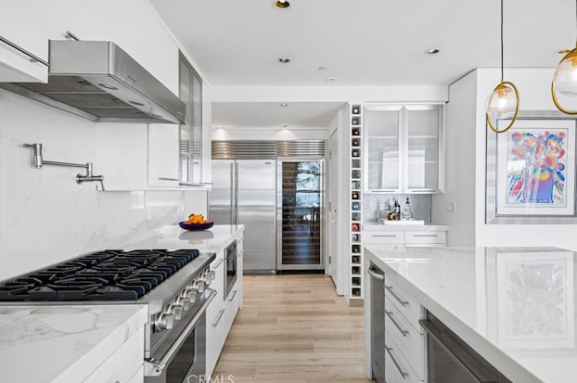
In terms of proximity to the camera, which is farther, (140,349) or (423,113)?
(423,113)

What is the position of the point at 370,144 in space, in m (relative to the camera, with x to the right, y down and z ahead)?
(1.00, -0.58, 4.50)

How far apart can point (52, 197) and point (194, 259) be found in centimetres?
74

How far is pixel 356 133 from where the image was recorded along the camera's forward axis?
174 inches

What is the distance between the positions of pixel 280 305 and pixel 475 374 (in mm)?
3314

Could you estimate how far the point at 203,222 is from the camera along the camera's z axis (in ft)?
11.1

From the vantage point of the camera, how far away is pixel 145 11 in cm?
228

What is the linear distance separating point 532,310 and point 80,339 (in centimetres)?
127

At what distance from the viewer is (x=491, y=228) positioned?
372 cm

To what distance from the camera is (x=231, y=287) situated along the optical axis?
3.25 m

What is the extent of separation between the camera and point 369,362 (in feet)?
8.23

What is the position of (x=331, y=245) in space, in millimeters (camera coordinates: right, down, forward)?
(624, 776, 5339)

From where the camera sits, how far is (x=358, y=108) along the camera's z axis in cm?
442

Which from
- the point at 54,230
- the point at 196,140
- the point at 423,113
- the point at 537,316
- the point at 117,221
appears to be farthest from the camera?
the point at 423,113

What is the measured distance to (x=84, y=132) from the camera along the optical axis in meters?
2.01

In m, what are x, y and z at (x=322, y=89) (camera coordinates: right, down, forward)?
(0.40, -1.20, 4.36)

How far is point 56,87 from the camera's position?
1.47 metres

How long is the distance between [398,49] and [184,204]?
99.0 inches

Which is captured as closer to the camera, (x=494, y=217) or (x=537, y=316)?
(x=537, y=316)

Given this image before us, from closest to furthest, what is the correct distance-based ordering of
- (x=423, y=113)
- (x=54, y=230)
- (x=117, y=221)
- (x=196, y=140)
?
(x=54, y=230), (x=117, y=221), (x=196, y=140), (x=423, y=113)

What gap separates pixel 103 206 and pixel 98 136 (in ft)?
1.33

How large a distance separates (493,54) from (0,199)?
3732mm

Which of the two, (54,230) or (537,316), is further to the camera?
(54,230)
